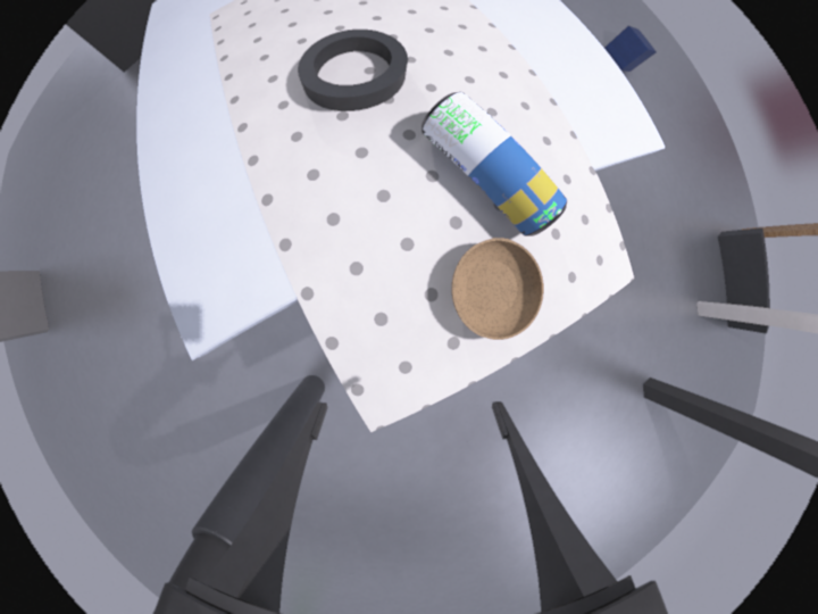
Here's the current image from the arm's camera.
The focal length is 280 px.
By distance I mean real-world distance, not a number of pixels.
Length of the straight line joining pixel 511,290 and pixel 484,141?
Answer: 13.0 centimeters.
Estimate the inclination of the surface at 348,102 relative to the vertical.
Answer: 1°.
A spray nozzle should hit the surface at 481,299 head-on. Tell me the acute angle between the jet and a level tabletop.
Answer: 90°.
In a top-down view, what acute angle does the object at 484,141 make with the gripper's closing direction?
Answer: 45°.
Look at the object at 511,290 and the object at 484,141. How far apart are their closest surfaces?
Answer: 1.0 centimeters.
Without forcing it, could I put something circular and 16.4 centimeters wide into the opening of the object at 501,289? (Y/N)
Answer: N.
